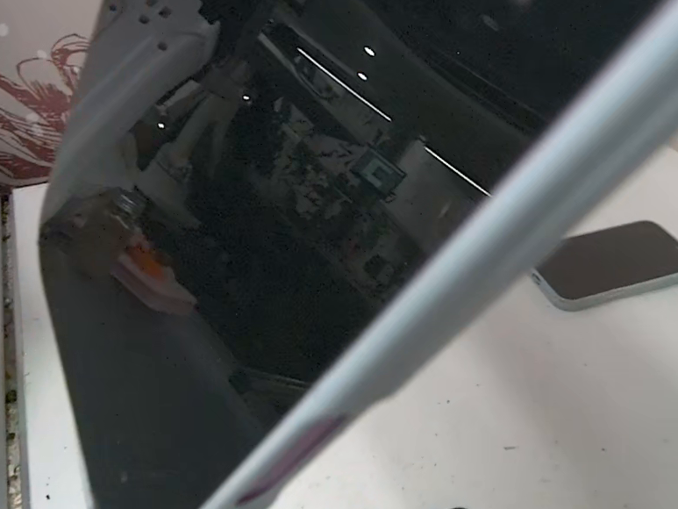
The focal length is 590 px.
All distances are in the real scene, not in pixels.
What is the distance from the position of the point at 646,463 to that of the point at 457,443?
12.2 centimetres

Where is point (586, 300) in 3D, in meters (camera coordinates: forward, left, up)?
(0.480, -0.202, -0.037)

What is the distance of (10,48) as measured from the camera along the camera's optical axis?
1.978ft

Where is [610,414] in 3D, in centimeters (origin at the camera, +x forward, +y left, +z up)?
(40.1, -18.9, -10.5)

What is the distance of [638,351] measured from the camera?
0.447 m

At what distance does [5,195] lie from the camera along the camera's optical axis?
1.984 ft

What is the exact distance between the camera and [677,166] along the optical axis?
66.9cm

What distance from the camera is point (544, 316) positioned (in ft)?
1.555

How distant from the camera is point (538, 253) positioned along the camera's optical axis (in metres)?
0.041

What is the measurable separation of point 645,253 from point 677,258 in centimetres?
2.7

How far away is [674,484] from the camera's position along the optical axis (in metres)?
0.360

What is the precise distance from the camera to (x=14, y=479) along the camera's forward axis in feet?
1.179

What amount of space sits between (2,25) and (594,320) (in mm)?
599

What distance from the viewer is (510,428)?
0.390 metres

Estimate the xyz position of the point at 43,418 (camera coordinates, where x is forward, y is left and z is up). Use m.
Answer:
(0.389, 0.197, -0.103)
